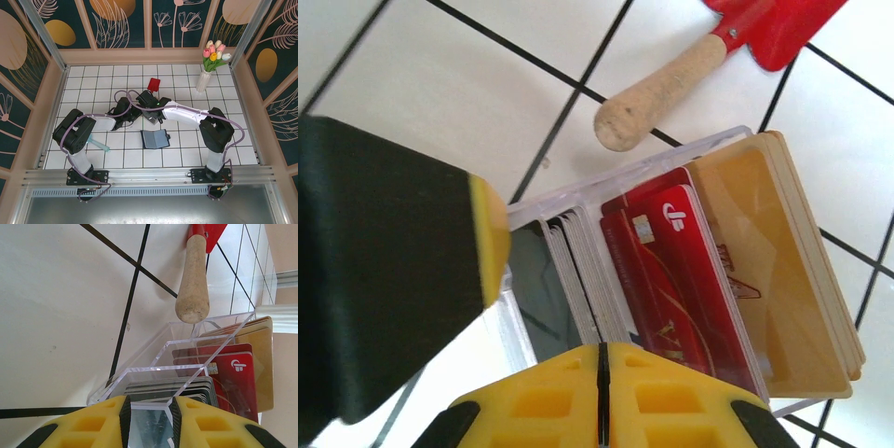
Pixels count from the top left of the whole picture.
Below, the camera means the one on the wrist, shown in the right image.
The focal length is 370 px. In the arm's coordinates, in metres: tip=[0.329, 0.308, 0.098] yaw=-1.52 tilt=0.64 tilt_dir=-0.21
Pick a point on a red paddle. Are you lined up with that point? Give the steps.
Red paddle: pixel (689, 70)
Where the gripper would land if it went straight down: (585, 345)
Offset right in the picture ≈ 0.053 m
Offset up in the picture ≈ 0.116 m
Picture right, in the arm's axes = (cos(yaw), sin(yaw)) = (cos(-1.52), sin(-1.52)) = (0.051, -0.999)
Picture up, in the arm's axes = (-sin(yaw), cos(yaw)) = (0.999, 0.051)
Move = offset right × picture right + offset up × picture up = 0.053 × (0.051, -0.999) + 0.116 × (0.999, 0.051) = (0.119, -0.047) m
Target = tip + move = (0.329, 0.308) + (0.119, -0.047) = (0.448, 0.261) m
Distance to move = √(0.119² + (-0.047)²) = 0.128 m
Lined up (within 0.02 m)? 0.128 ≥ 0.02, so no
